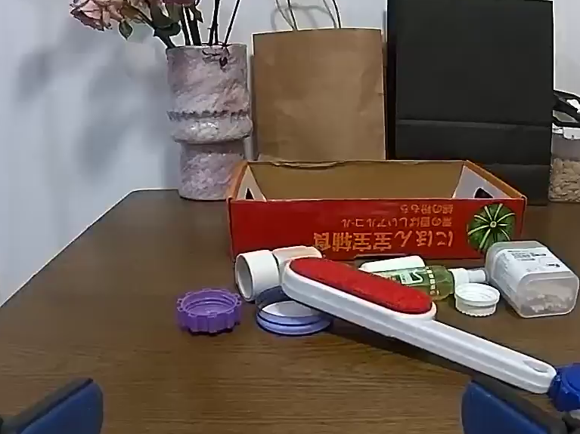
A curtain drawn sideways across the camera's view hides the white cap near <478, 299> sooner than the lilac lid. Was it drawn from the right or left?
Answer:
right
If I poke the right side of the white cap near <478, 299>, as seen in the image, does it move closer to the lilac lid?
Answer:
yes
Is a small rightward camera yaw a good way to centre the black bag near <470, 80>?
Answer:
yes
